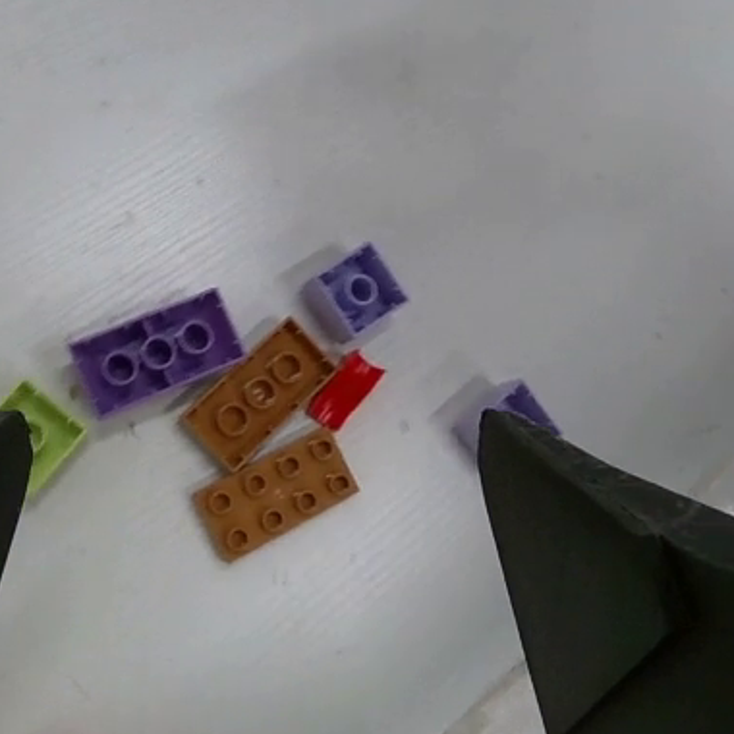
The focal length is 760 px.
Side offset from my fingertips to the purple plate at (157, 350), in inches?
Left: 1.6 inches.
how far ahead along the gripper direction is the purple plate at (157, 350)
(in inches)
About 4.1 inches.
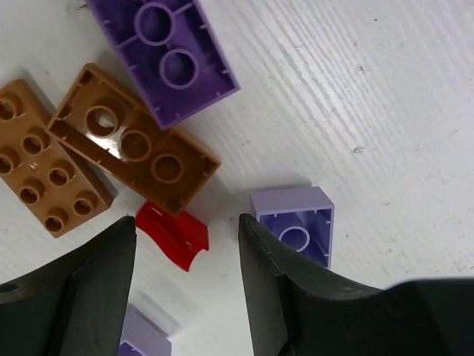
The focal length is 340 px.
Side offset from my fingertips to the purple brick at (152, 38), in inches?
Left: 0.4 inches.
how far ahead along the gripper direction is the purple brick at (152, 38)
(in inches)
About 1.0 inches.
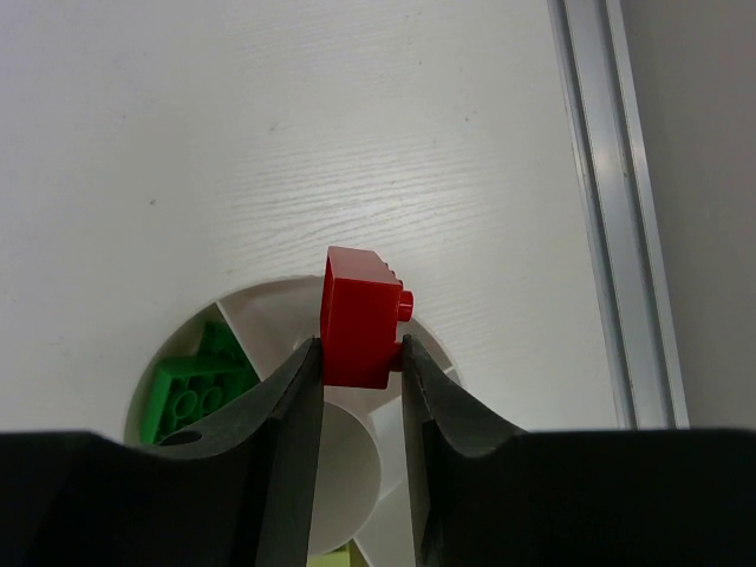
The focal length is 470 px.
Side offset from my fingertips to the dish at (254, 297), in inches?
Left: 1.8 inches.
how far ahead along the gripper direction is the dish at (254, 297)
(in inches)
About 1.6 inches.
